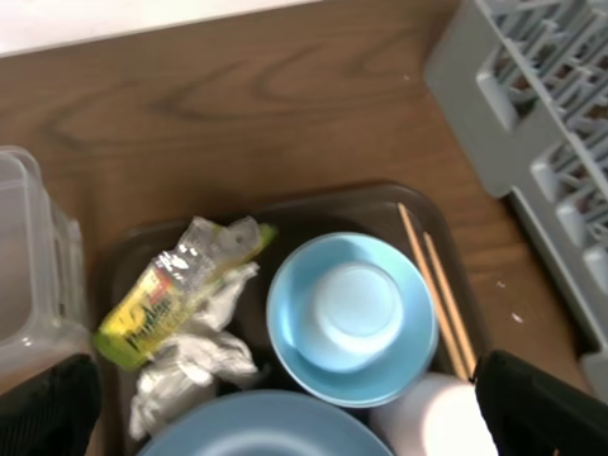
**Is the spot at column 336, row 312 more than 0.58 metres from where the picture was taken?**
no

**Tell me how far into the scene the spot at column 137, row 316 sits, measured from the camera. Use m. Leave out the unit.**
0.292

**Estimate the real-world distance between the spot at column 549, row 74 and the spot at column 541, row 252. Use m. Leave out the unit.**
0.169

